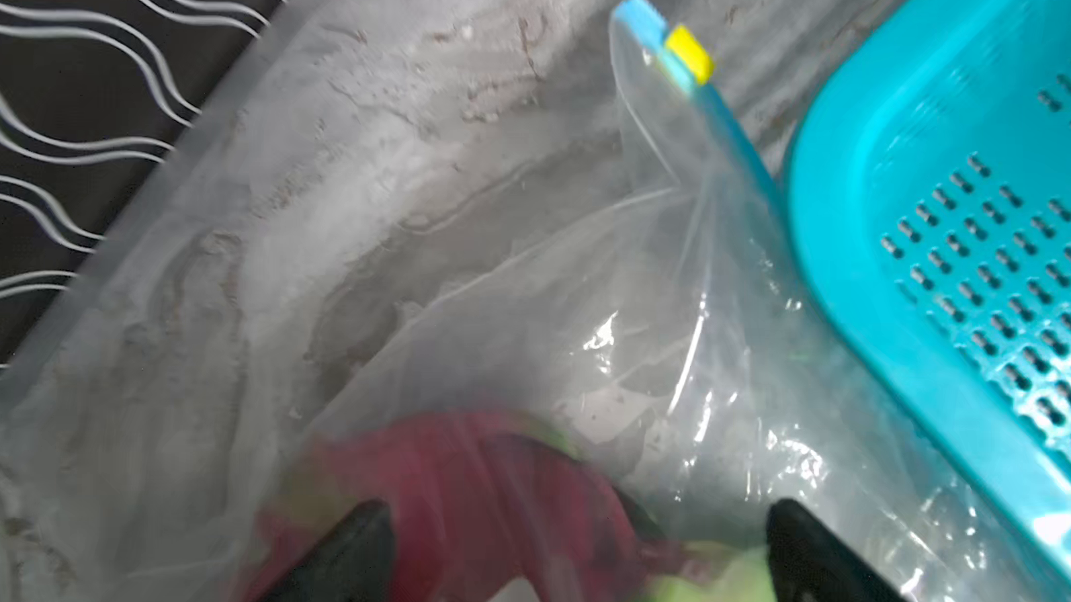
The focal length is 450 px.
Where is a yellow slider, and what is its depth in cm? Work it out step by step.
Location: (688, 52)
Endpoints: (670, 31), (711, 75)
Size in pixels = sqrt((711 - 670)**2 + (75 - 31)**2) = 60 px
Real size ~ 1.4 cm
Depth = focal length * real size / size in pixels = 450 * 1.4 / 60 = 10.5 cm
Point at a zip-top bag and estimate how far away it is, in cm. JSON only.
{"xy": [645, 326], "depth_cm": 18.6}
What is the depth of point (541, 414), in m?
0.186
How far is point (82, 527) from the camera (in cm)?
20.3
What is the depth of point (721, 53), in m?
0.193
